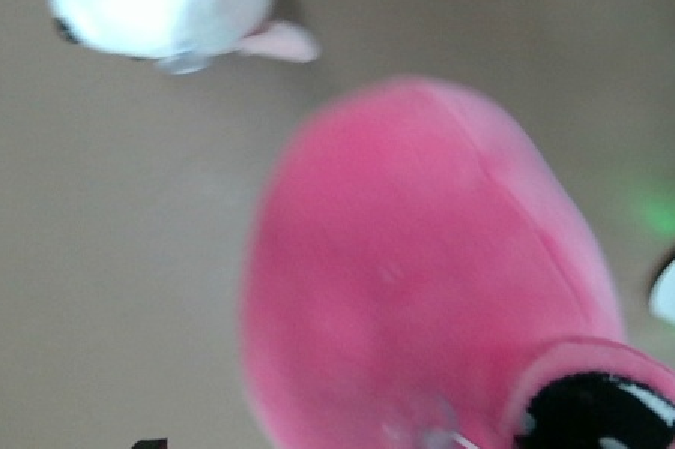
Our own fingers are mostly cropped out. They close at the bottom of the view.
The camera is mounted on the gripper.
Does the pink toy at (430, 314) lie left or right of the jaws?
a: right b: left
a
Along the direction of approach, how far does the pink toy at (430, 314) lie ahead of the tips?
0.012 m.
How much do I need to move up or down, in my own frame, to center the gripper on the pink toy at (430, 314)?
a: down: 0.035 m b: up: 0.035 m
b
